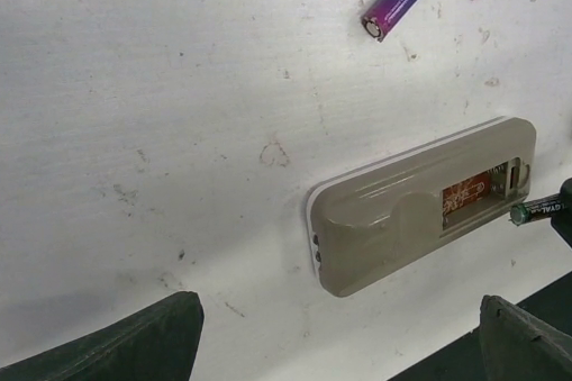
Question: Sorting the remote control and the held battery @ (536, 209) by pixel x in descending order, which comes first, the held battery @ (536, 209) or the remote control?
A: the held battery
B: the remote control
Answer: A

Question: Suppose this picture is shown in a mirrored, selfie-style preview. Does the held battery @ (536, 209) appear on the right or left side of the remote control?
A: left
B: right
Answer: A

